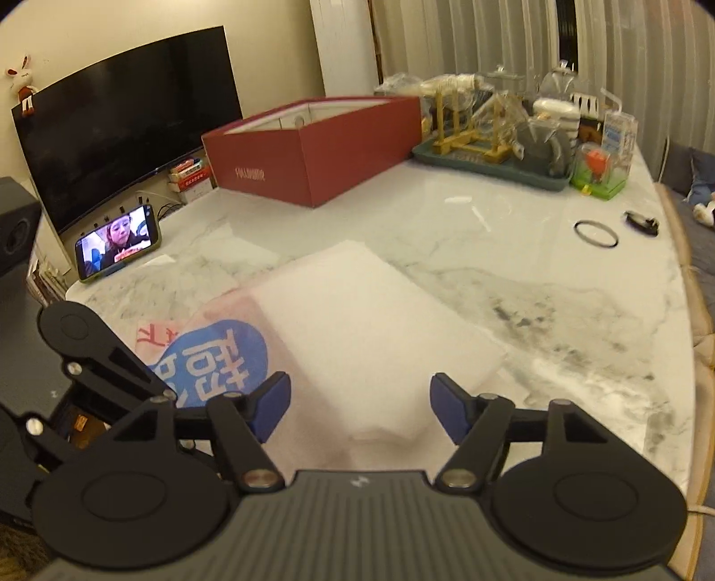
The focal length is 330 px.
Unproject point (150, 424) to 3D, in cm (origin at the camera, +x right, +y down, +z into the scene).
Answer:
(-5.9, 3.4, 7.6)

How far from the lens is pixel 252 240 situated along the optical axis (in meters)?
0.36

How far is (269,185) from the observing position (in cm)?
43.0

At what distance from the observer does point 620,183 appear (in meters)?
0.37

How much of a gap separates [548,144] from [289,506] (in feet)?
1.65

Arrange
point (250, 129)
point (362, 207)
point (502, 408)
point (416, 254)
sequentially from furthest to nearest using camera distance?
point (250, 129) > point (362, 207) > point (416, 254) > point (502, 408)

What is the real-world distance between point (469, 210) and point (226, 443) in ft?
1.15

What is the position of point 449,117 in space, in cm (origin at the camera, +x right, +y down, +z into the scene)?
(15.8, -32.8, 50.6)

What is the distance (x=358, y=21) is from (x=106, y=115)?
1572 millimetres

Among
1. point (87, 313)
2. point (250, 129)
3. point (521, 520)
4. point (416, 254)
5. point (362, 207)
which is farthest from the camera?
point (250, 129)

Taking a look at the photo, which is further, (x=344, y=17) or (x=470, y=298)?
(x=344, y=17)

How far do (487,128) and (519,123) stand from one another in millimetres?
68

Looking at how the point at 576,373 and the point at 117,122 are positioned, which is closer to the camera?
the point at 576,373

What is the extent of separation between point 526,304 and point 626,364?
93 mm

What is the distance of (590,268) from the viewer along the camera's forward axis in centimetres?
25.4

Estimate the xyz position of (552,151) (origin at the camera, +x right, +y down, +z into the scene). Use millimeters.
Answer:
(269, -214, 376)

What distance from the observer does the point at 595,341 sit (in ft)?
0.64

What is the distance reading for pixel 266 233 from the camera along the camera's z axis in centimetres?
37.0

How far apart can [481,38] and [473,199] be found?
79.58 inches

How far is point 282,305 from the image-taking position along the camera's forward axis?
218 mm

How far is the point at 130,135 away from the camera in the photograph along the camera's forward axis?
46.52 inches

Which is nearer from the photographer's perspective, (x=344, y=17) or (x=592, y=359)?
(x=592, y=359)

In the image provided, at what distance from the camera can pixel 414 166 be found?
0.47 metres
